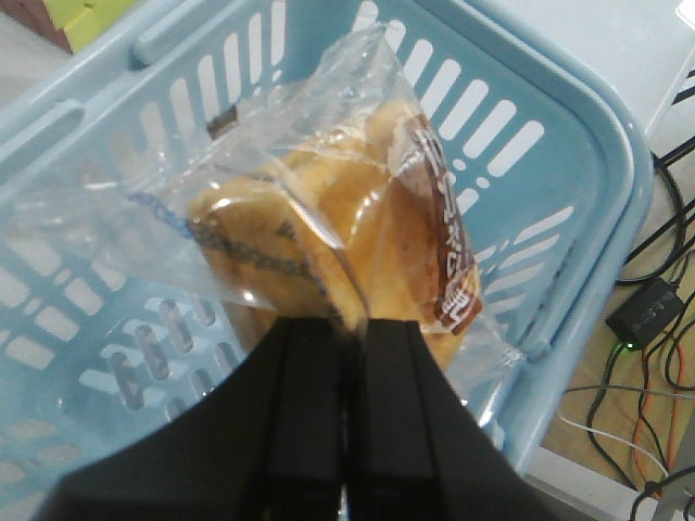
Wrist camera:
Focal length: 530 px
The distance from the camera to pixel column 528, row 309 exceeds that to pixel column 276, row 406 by 16.6 cm.
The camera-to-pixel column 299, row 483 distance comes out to 6.9 cm.
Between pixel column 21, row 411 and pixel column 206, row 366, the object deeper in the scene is pixel column 206, row 366.
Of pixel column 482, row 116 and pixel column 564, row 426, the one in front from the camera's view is pixel column 482, row 116.
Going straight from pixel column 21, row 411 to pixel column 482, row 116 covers 30.2 cm.
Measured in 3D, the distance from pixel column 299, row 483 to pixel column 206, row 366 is 29.9 cm.
